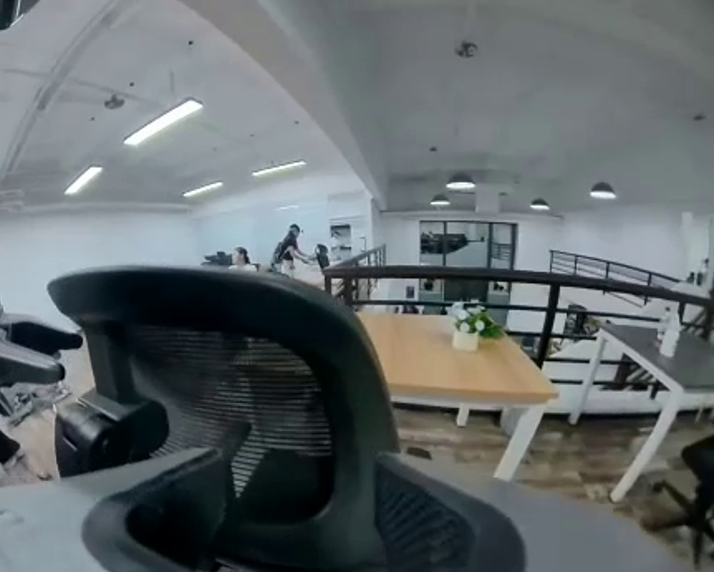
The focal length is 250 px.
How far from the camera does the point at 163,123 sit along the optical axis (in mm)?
2110

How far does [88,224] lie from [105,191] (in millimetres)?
879

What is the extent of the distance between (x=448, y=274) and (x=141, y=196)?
683.5 cm

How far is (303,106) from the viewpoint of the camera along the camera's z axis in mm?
1588

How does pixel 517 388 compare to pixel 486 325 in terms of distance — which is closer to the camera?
pixel 517 388

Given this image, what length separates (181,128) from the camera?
3558 mm

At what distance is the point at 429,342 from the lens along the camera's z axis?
1113 mm

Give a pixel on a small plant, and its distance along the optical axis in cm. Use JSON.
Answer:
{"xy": [472, 322], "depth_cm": 99.7}

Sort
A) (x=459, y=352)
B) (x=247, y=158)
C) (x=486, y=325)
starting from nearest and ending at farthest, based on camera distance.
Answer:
(x=459, y=352), (x=486, y=325), (x=247, y=158)

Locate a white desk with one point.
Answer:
[668, 353]

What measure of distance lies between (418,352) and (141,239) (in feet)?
22.09

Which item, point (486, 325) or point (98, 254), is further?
point (98, 254)

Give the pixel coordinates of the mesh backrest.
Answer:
(247, 390)

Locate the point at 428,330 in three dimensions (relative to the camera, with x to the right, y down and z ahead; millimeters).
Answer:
(363, 217, 1264)

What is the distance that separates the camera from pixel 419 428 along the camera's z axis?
1.57m

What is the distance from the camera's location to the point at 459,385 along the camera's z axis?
76.9cm

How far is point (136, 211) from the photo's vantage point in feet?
15.15

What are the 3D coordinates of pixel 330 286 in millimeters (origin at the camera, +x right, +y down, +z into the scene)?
(-186, -2, 1792)

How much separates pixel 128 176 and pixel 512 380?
7.59 meters

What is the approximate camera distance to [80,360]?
213.9 centimetres
